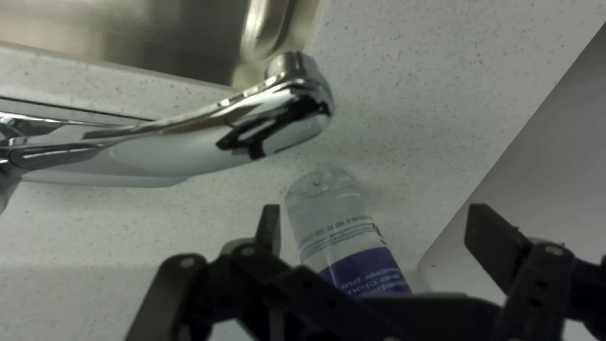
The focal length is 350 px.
farther from camera (the bottle seen at 326,208 vs point 167,274) = bottle seen at 326,208
more distant: point 385,282 or point 401,183 = point 401,183
point 512,62 depth (from camera) (cm) = 30
3D distance between the bottle seen at 326,208 and point 167,274 (cm) = 23
